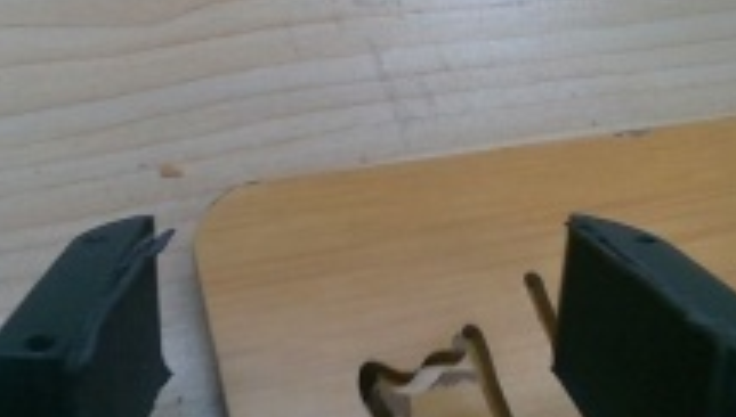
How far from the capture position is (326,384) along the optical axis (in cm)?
12.5

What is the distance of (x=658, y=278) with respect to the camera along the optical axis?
8.5 cm

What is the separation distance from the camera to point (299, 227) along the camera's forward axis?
0.461 ft

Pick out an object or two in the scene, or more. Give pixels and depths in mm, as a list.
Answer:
- trivet [330,271]: 137 mm

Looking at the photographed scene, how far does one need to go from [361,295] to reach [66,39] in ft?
0.29

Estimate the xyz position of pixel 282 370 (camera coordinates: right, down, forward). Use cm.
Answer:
(-1.5, 2.8, 12.5)

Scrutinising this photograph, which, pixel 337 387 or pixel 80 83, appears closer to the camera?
pixel 337 387

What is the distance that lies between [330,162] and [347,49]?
0.03 m

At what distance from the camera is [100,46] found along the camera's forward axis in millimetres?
163

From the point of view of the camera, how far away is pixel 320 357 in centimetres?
12.8

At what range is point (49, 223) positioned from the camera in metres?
0.14

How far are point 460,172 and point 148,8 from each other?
0.08 metres

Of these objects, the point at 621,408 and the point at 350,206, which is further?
the point at 350,206

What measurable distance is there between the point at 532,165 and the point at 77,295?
0.11 meters

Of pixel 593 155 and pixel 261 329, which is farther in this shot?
pixel 593 155

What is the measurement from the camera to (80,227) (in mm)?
138

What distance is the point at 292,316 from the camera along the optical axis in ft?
0.43

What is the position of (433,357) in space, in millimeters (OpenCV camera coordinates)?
(11, 26, 132)
